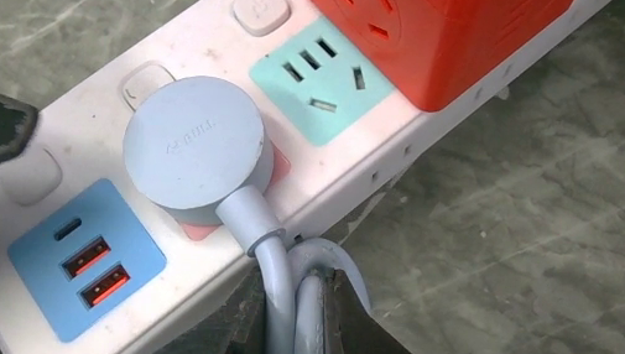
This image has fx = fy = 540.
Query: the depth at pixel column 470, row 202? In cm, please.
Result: 22.7 cm
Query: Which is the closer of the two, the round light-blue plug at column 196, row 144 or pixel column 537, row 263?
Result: the round light-blue plug at column 196, row 144
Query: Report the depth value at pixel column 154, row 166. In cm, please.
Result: 12.6 cm
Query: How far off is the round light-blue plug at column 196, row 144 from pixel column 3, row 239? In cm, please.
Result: 6.2 cm
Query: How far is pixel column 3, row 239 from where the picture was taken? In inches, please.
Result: 5.6 in
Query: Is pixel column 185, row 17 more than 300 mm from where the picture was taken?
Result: no
